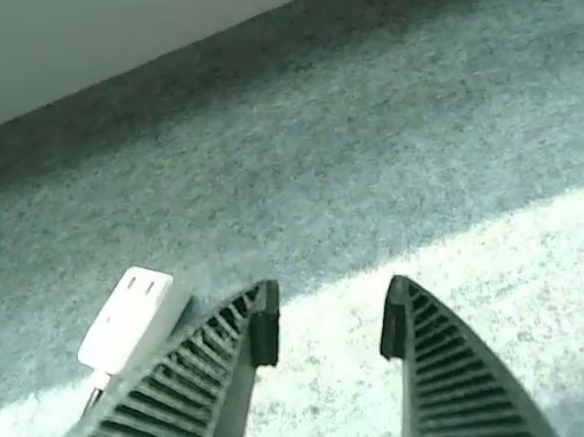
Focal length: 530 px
Prompt: how about the spot at pixel (521,186), is it farther than 10 cm from the camera
Response: yes

Prompt: how about the spot at pixel (503,6), is it farther than 70 cm from the camera
Response: no

Prompt: how about the spot at pixel (429,37), is it farther than 73 cm from the camera
Response: no

Prompt: how about the spot at pixel (315,32), is it farther than 20 cm from the camera
Response: yes

Prompt: how about the spot at pixel (375,26), is it farther than 20 cm from the camera
Response: yes

Prompt: how about the spot at pixel (532,256), is it farther than 50 cm from the camera
Response: no

Prompt: What's the range from the camera to the spot at pixel (430,71)? In centimeters, please. Leave out the unit.
Response: 31.0

Prompt: How far is the spot at pixel (315,32) to the spot at pixel (429,37)? In centimeters, please. Leave out the unit.
Response: 8.9

